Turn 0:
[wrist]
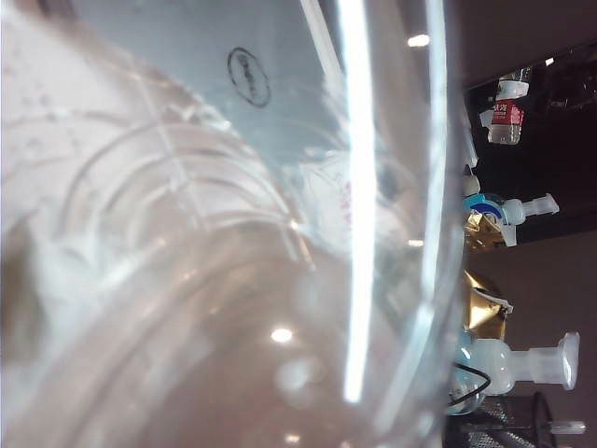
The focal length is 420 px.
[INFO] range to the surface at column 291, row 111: 31.5 centimetres
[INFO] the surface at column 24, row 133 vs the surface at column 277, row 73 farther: The surface at column 277, row 73
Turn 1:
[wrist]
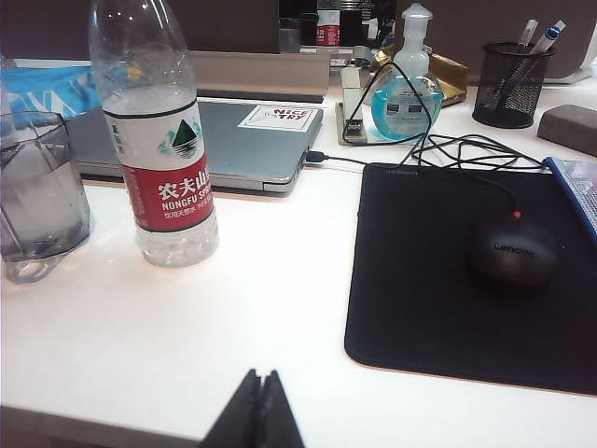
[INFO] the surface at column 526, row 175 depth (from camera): 46.0 centimetres
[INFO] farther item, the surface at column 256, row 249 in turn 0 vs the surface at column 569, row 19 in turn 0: The surface at column 569, row 19 in turn 0
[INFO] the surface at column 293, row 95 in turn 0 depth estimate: 32.2 centimetres
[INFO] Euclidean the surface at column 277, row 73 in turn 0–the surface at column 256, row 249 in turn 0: 13.7 centimetres
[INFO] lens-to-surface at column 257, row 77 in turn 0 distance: 28.9 centimetres
